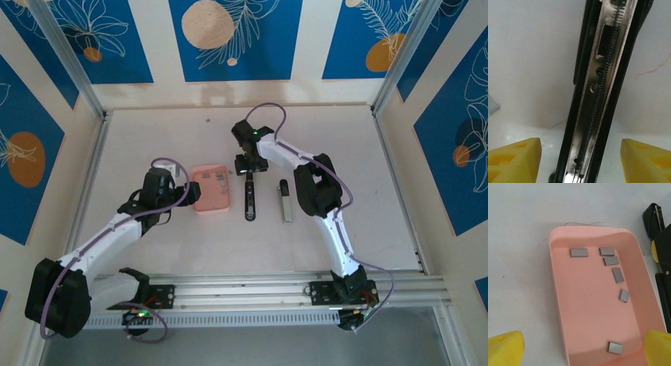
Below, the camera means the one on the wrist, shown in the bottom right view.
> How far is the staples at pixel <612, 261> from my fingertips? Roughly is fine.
Distance from the claw tips to the staples at pixel <612, 261> is estimated at 17 centimetres.
